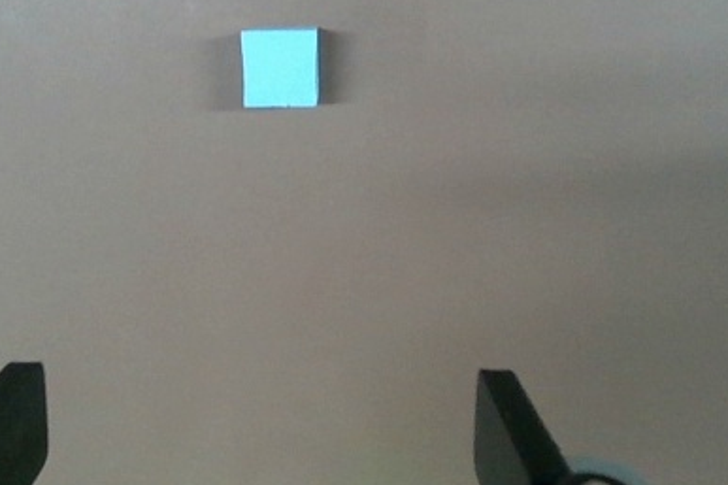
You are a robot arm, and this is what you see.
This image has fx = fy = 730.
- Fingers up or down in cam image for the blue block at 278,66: up
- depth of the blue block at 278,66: 575 mm
